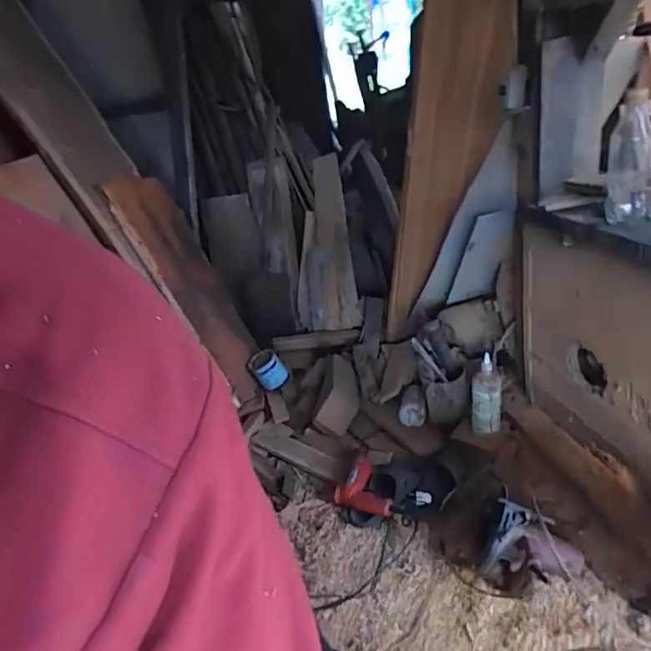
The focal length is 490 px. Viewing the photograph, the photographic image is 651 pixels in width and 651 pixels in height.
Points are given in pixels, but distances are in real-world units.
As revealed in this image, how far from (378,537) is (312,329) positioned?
1351 millimetres

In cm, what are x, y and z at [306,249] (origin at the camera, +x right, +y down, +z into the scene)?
(-10.4, -42.2, 270.0)

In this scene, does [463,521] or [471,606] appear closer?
[471,606]

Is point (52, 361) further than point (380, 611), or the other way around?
point (380, 611)

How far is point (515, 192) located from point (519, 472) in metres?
0.92

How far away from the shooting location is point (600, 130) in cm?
136.8

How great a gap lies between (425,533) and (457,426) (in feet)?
1.28

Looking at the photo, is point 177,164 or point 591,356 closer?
point 591,356

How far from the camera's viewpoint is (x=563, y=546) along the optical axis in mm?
1199

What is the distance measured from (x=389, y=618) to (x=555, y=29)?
1470 millimetres

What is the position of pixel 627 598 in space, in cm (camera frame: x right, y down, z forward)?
(69.6, 63.0, 112.6)

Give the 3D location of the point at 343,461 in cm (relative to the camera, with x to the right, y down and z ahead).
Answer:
(5.9, 45.0, 161.9)

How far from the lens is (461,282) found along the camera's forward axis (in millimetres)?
1997

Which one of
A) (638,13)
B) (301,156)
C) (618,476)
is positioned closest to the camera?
(638,13)

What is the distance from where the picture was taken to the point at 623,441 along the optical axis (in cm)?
118.7

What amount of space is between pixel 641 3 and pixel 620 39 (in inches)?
7.38

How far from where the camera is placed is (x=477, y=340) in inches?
72.00

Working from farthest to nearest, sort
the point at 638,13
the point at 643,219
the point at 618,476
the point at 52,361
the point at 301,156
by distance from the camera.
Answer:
the point at 301,156
the point at 618,476
the point at 638,13
the point at 643,219
the point at 52,361

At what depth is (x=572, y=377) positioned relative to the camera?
133.9 centimetres

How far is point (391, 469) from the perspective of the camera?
5.061 ft

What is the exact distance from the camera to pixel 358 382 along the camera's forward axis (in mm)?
1952

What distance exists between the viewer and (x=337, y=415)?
6.126 ft

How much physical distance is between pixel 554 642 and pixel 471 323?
1.03 meters
